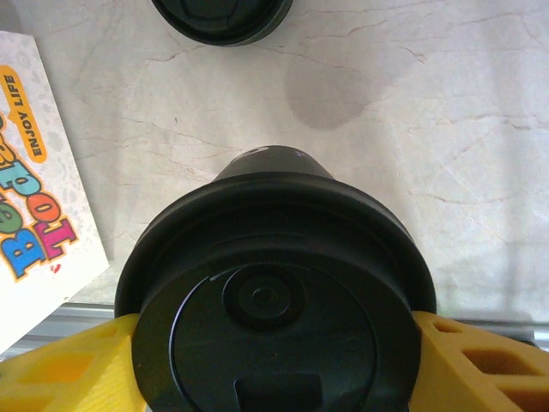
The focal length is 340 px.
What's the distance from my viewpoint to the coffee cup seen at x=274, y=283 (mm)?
76 mm
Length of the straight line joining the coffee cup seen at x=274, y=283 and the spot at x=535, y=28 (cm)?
27.1 cm
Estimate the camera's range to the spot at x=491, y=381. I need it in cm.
6.3 cm
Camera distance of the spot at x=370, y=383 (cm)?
8.1 cm
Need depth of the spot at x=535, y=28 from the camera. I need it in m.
0.226 m
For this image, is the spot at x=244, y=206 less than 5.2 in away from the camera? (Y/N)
Y
